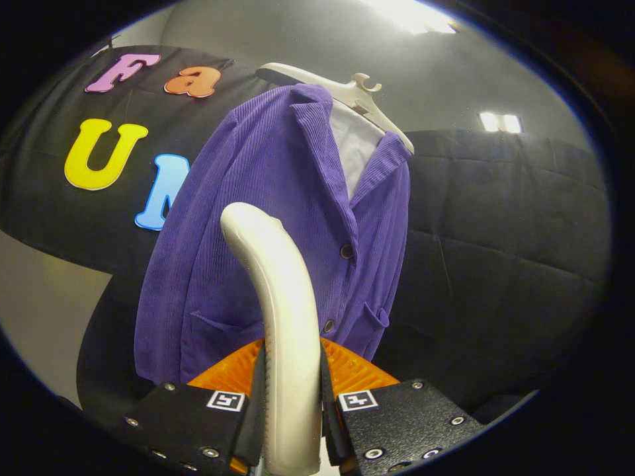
- depth from camera for pixel (416,174)
Roughly is fine. Spell it out.
- thirty-four inches
- How long would a straight line from the purple jacket at (297,190) to pixel (288,375) be? Roughly is fine. Spell it out.
- eight inches
- What is the depth value of the purple jacket at (297,190)? Roughly is fine. Spell it out.
- ten inches
- Tell me the distance from the viewpoint to pixel (136,275). Roughly is fine. Spell it out.
- twenty-one inches
- Compare the depth of pixel (288,375) and pixel (361,236). Which is farther?
- pixel (361,236)
- How far away from the viewer does pixel (245,241) sit? Roughly is fine. Spell it out.
- five inches
- Quick one: pixel (350,245) or pixel (411,183), which is farther out from the camera?
- pixel (411,183)
